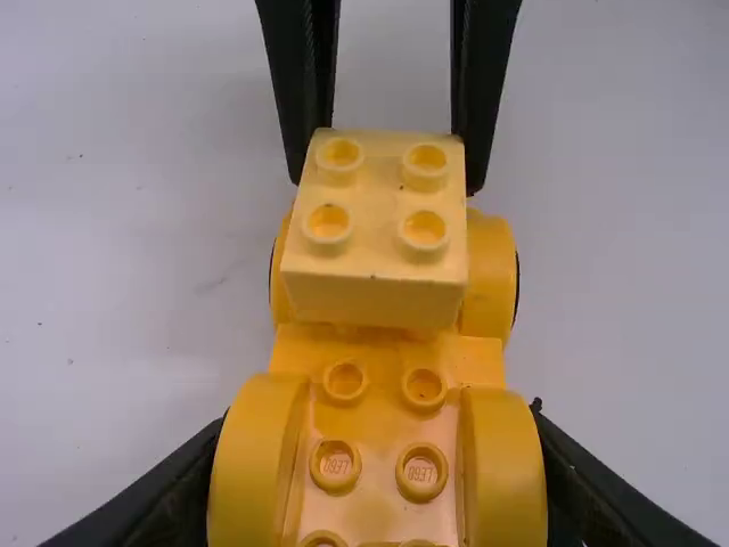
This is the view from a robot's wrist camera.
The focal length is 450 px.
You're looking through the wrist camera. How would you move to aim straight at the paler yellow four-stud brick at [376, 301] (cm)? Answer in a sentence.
The lateral and vertical move bringing the gripper in line with the paler yellow four-stud brick is 0.0 centimetres left and 3.2 centimetres up.
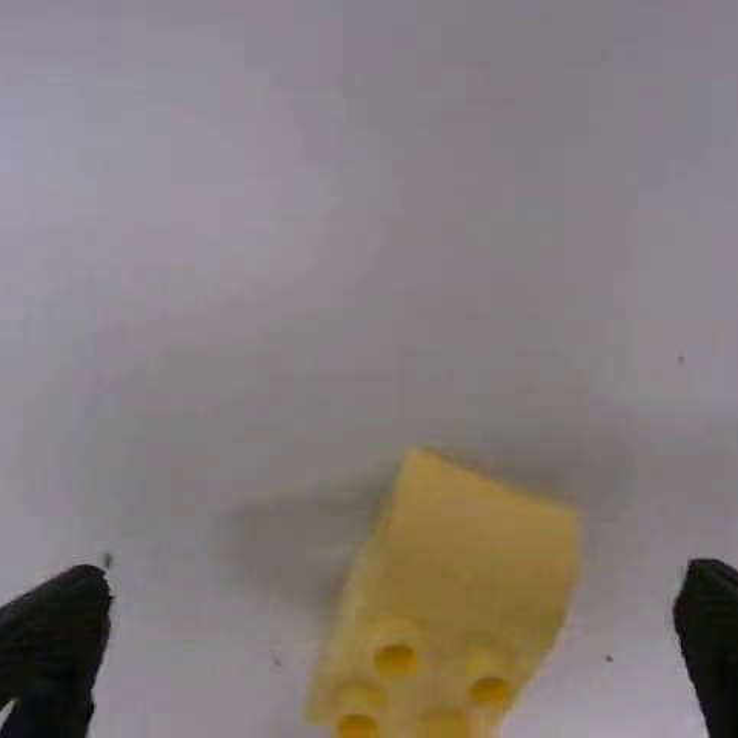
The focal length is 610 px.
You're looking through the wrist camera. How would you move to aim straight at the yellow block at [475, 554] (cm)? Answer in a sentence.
The lateral and vertical move bringing the gripper in line with the yellow block at [475, 554] is 1.2 centimetres right and 0.8 centimetres up.
